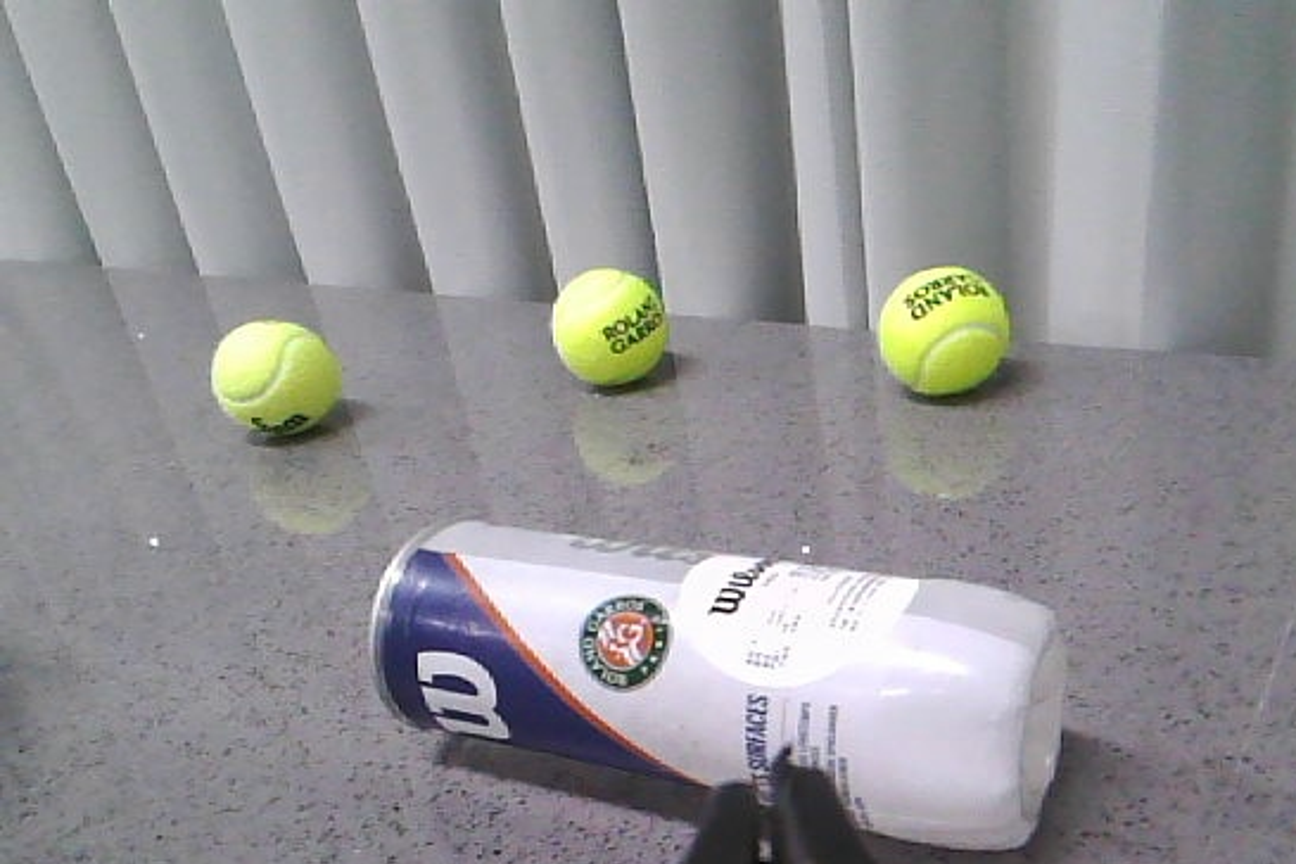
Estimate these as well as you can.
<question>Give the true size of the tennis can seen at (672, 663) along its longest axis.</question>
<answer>Approximately 8.6 inches</answer>
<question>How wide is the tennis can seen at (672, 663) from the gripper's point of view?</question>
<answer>Approximately 2.7 inches</answer>
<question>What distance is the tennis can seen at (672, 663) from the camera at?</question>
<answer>Approximately 13.3 inches</answer>
